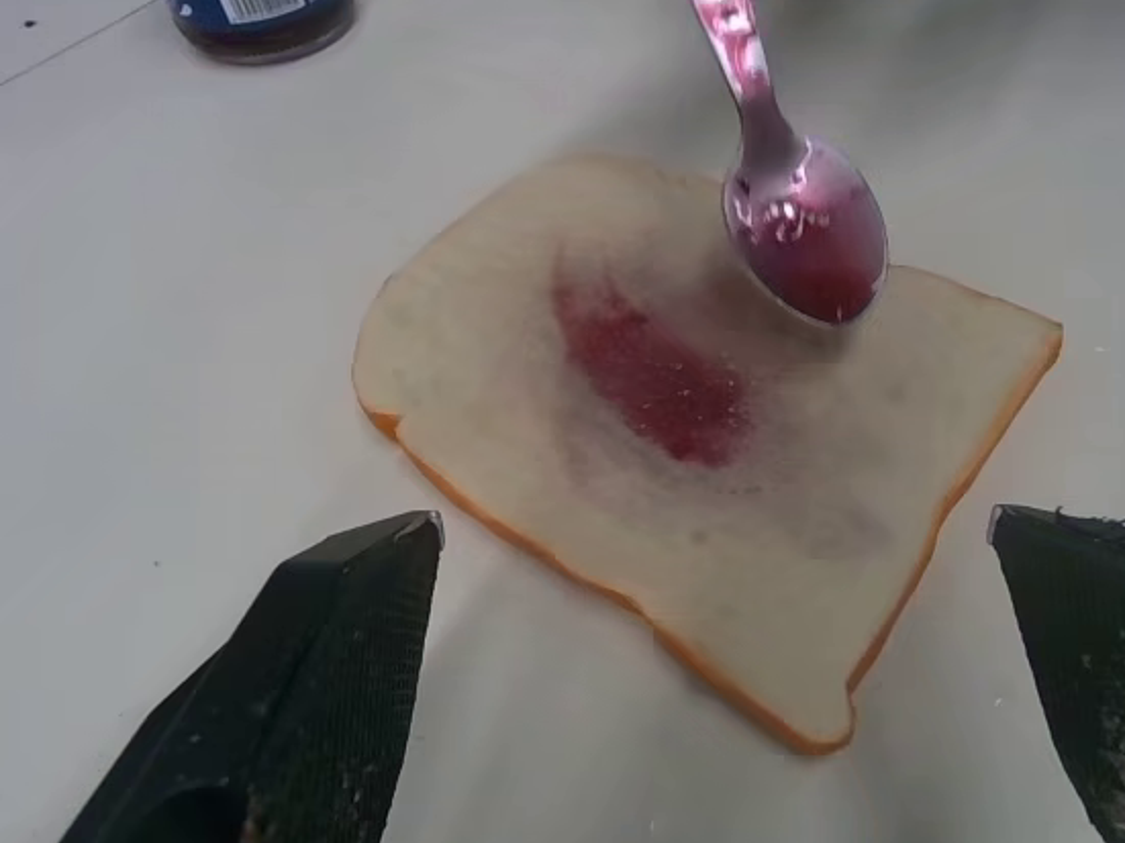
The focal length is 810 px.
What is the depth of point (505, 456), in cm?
16.4
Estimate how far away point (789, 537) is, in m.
0.150
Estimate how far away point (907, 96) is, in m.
0.230
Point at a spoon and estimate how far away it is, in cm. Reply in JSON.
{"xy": [805, 221], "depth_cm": 15.6}
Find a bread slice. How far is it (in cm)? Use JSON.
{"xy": [731, 466], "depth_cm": 15.8}
